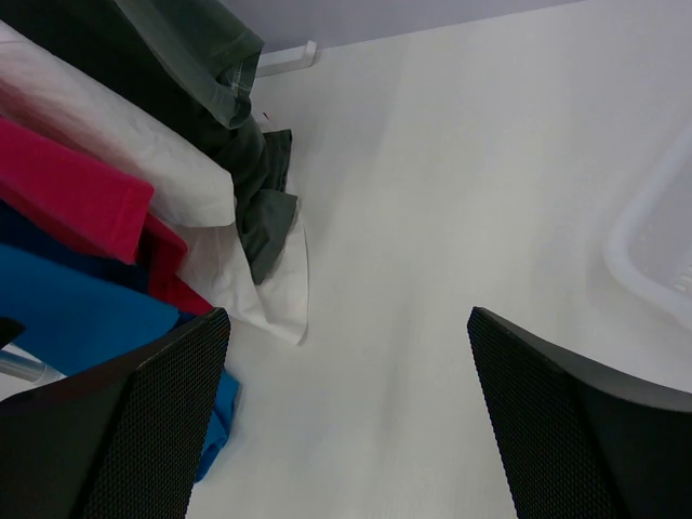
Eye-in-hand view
**Estimate the distance between the camera and the point at <93, 144>. Round it.**
13 inches

**For this image, determine the depth of the point at <221, 410>. Round it.**
17 inches

**Tell me the distance from the viewpoint to the point at <174, 502>. Round it.**
4 inches

**closer to camera: the point at <437, 155> or the point at <276, 18>?**
the point at <437, 155>

**the point at <247, 156> or the point at <172, 144> nearer to camera**
the point at <172, 144>

**Next, the distance between the point at <172, 144> and the point at <276, 18>. Round it.**
16 inches

